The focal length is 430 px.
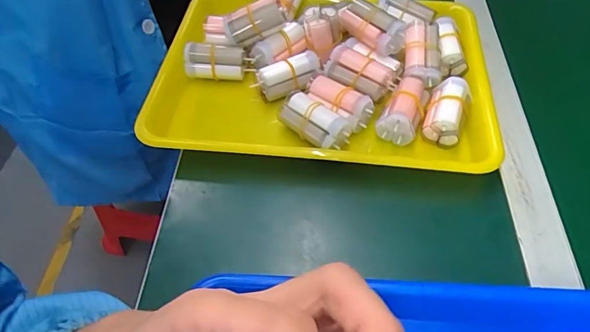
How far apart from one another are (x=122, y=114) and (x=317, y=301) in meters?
0.62

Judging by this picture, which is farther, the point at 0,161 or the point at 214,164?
the point at 0,161

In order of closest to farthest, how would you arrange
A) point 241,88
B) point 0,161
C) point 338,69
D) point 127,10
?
point 338,69
point 241,88
point 127,10
point 0,161

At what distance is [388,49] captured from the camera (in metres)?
0.44

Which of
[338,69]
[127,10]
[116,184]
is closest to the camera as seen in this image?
[338,69]

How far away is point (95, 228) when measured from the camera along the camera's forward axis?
50.56 inches

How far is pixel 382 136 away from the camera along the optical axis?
41.0 centimetres

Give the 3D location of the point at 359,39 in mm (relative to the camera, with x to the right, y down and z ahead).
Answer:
(67, -133, 456)

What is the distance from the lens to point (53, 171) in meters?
0.79

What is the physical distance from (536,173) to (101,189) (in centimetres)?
73.0

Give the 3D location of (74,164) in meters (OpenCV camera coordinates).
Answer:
(-0.392, -0.003, 0.770)

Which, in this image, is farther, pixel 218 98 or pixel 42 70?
pixel 42 70

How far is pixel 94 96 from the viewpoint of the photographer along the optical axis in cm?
67.5

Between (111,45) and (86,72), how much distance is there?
0.06 meters

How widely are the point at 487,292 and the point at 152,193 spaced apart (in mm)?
685

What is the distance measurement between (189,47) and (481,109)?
308 mm

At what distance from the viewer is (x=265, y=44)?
0.46 metres

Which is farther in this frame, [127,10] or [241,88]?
[127,10]

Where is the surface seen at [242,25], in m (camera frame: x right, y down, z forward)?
(-0.054, -0.146, 0.448)

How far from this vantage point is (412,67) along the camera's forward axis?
1.415 ft

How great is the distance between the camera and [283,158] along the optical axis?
413 millimetres

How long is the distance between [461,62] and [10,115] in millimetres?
709

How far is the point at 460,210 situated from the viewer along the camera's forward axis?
1.277 ft
